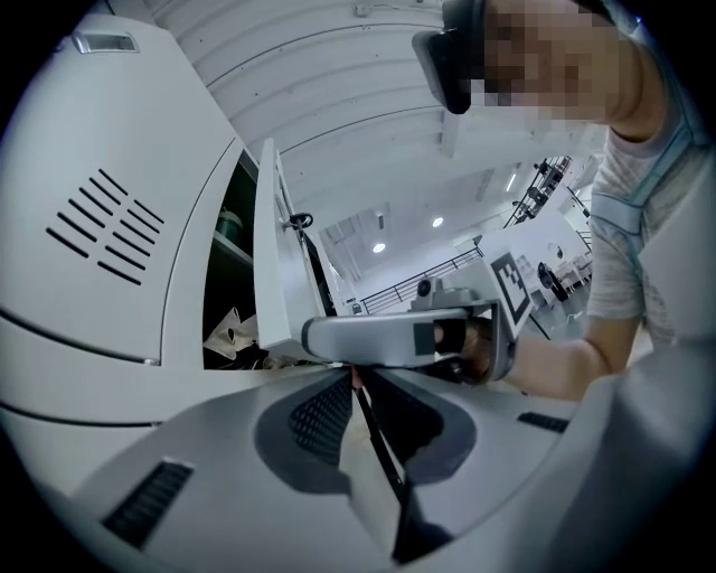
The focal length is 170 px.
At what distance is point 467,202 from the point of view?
510.7 cm

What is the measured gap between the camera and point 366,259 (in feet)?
20.984

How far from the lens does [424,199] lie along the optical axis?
4.598 m

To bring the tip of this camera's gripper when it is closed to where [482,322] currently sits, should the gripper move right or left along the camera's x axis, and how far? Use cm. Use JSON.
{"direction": "right", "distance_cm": 8.8}

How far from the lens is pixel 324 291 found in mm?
419

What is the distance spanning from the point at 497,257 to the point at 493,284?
2.9cm

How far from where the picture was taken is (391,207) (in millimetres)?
4535

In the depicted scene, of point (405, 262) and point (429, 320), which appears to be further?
point (405, 262)

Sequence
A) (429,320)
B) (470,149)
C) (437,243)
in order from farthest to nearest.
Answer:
(437,243) > (470,149) > (429,320)

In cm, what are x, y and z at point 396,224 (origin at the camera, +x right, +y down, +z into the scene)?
(119.6, -208.2, 521.9)

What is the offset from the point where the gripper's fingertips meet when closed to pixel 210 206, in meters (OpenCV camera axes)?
(-0.169, -0.142, 0.028)

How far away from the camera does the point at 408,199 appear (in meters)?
4.448

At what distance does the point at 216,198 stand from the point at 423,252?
714.9 cm

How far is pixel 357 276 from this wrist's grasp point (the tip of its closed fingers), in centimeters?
696.7

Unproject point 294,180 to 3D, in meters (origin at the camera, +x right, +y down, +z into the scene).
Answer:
(-0.566, -0.943, 1.280)

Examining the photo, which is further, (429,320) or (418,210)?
(418,210)

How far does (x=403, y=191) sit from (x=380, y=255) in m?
5.004

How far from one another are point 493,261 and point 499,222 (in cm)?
833.1

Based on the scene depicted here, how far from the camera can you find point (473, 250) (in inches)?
240.86

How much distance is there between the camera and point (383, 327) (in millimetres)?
96

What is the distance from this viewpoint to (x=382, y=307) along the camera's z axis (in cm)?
667.5

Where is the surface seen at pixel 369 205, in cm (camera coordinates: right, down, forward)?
(9.6, -79.4, 151.5)

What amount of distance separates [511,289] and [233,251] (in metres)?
0.342

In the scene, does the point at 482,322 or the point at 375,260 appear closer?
the point at 482,322

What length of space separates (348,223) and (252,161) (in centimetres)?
466.5

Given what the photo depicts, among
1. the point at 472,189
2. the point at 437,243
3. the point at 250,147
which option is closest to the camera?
the point at 250,147
